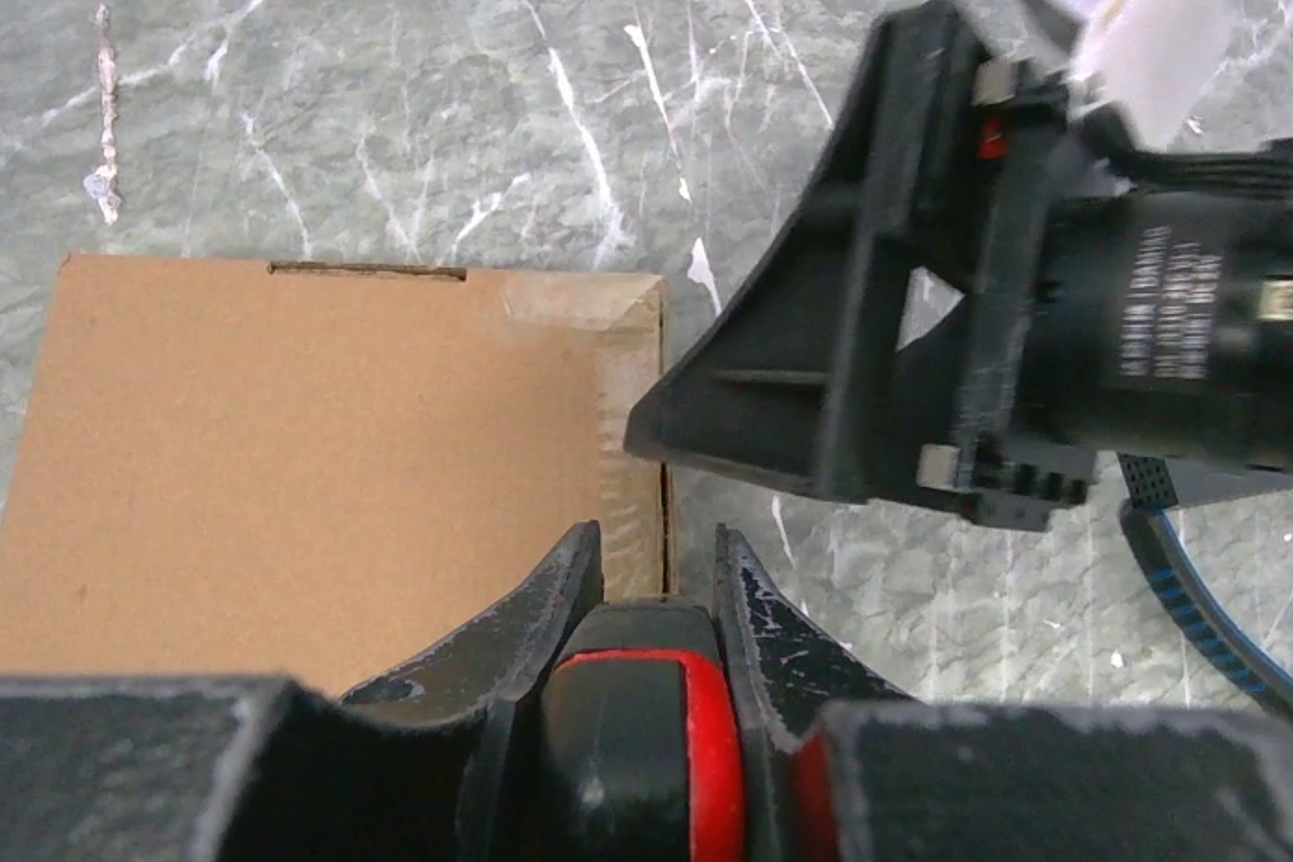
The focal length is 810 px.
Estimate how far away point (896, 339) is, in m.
0.167
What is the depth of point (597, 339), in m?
0.251
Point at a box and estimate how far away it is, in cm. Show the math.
Position in the image: (324, 433)
Opposite edges: (16, 466), (661, 490)
Size in pixels = sqrt((661 - 16)**2 + (490 - 466)**2) = 645 px
True size ~ 17.9 cm
Depth = focal length * true size / size in pixels = 810 * 17.9 / 645 = 22.5 cm
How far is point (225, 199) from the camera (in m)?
0.317
